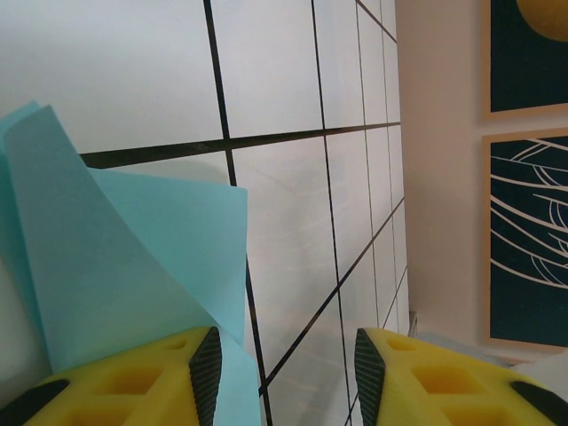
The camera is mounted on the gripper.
Prompt: What is the true 3D distance from the paper @ 133,257 to the surface at 34,90?
Response: about 0.042 meters

Prompt: What is the true 3D distance from the surface at 108,260 to the surface at 476,59?
Response: about 0.527 meters

Prompt: What is the true 3D distance from the surface at 404,249 to the surface at 296,51?
Response: about 0.368 meters

Prompt: What is the true 3D distance from the surface at 89,313 to the surface at 451,217?
Response: about 0.537 meters

Prompt: I'm trying to figure out if the paper @ 133,257 or the surface at 296,51 is closer to the camera. Which?
Response: the paper @ 133,257

Prompt: How far away from the viewer does the surface at 451,217 sit?
Response: about 0.525 meters

